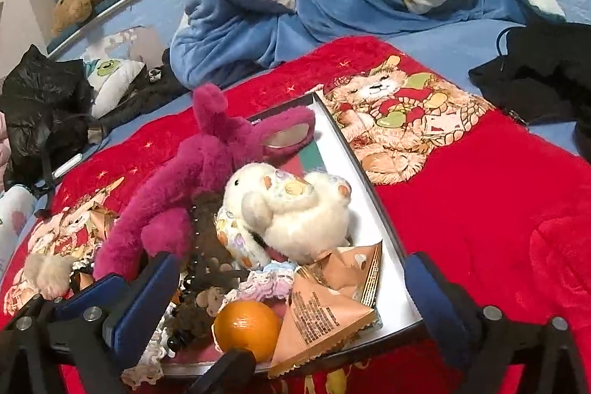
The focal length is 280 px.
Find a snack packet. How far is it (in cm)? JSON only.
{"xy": [321, 318], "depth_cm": 12.4}
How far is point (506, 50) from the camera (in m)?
0.40
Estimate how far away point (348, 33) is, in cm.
66.1
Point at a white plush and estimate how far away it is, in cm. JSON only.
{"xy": [300, 217], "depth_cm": 16.5}
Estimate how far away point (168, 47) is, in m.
1.10
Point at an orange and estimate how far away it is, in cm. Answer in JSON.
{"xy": [245, 324], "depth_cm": 13.5}
